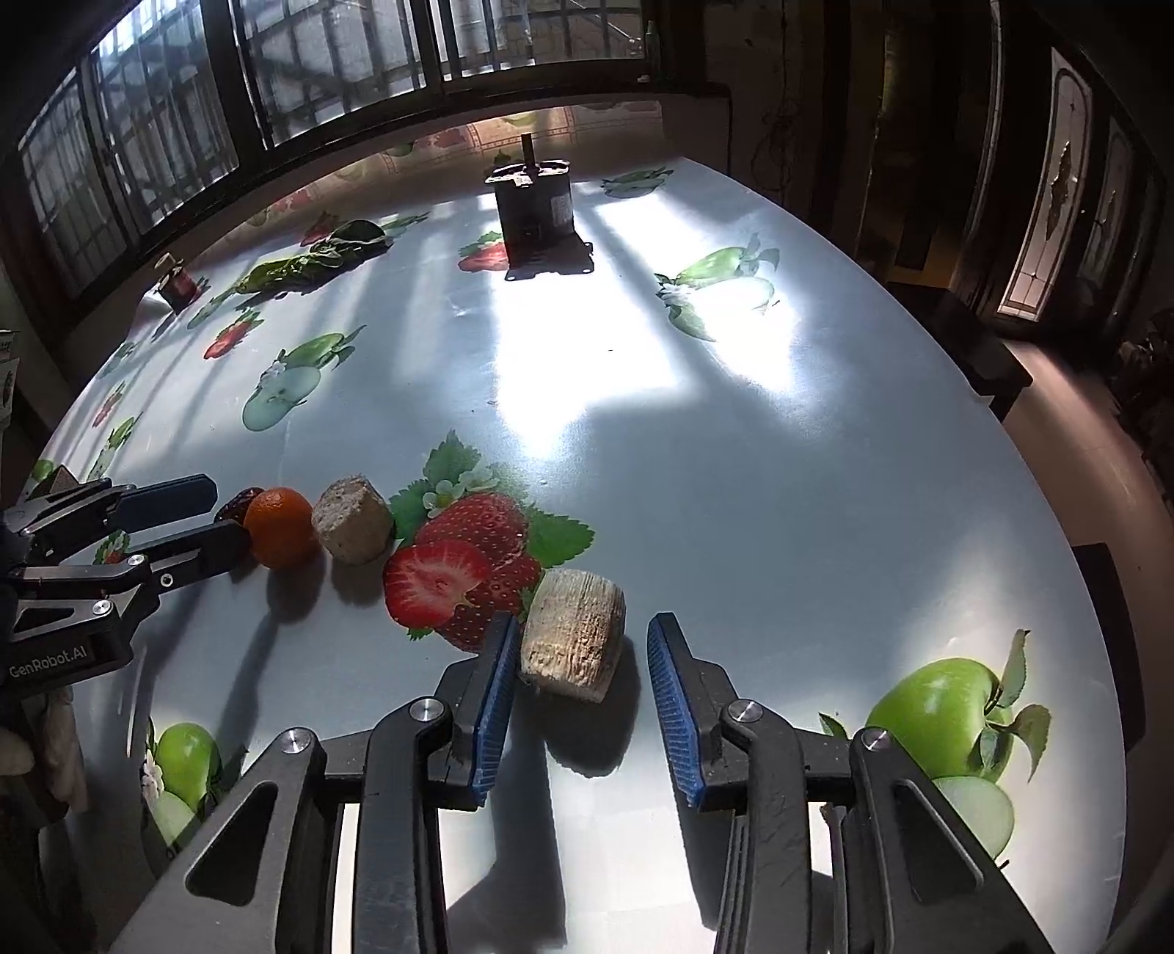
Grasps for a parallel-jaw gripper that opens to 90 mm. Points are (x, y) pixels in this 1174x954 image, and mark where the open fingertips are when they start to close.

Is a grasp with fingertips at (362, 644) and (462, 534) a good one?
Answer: No

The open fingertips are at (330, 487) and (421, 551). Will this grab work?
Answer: Yes

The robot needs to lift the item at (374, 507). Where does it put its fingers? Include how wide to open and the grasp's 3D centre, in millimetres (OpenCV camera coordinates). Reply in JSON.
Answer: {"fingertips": [[313, 575], [408, 486]], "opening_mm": 49, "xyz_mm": [-80, 9, 151]}

